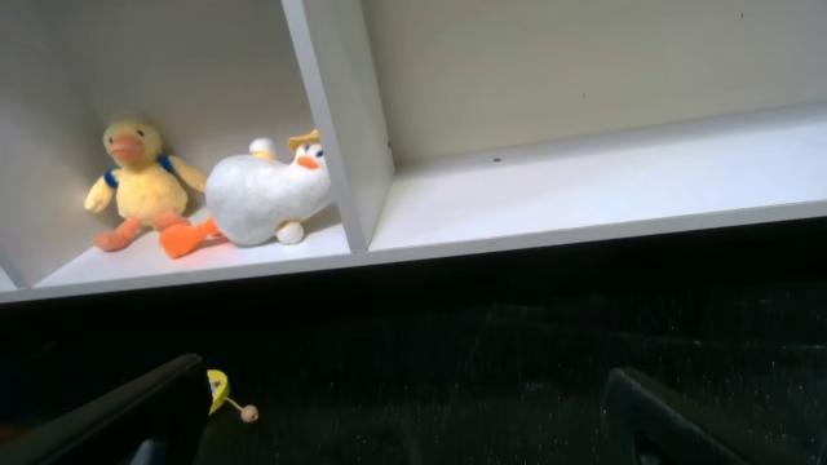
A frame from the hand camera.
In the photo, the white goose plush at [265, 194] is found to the left of the gripper.
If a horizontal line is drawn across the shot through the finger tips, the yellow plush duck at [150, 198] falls above it.
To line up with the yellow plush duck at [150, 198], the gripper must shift left.
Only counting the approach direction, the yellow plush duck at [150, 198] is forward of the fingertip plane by 31.3 cm.
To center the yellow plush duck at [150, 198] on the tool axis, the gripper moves 26.9 cm left and 9.3 cm down.
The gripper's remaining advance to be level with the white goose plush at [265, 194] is 23.7 cm.
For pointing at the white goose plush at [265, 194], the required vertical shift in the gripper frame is down.
